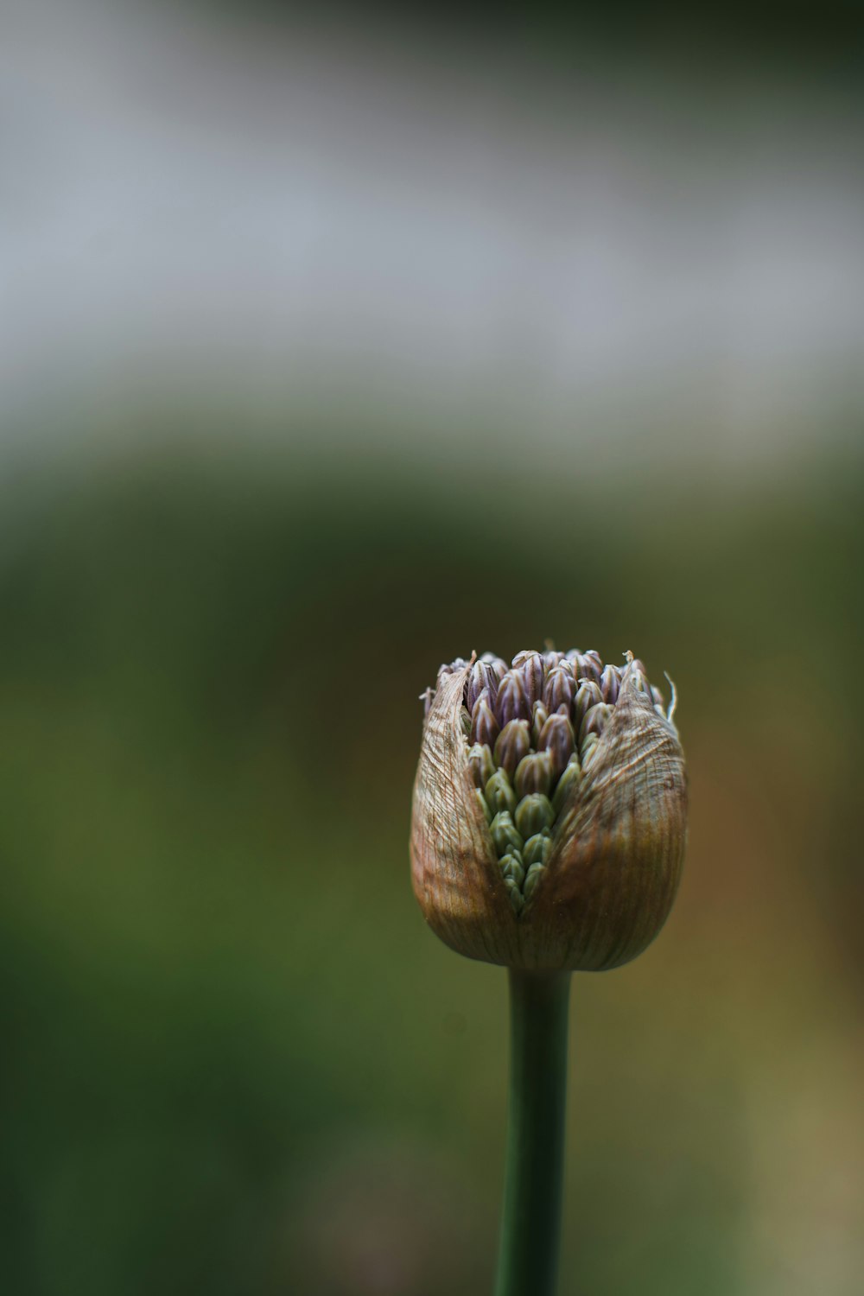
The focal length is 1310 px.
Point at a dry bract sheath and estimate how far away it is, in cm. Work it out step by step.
Pixel: (548, 810)
Edges: (548, 652), (550, 968)
Span in the image = sqrt((550 - 548)^2 + (968 - 652)^2) = 316 px
Real span: about 3.5 cm
Distance from the camera = focal length * real span / span in the image = 1310 * 3.5 / 316 = 14.5 cm
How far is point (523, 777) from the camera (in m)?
0.145
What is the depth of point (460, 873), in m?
0.142
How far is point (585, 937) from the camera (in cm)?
14.0
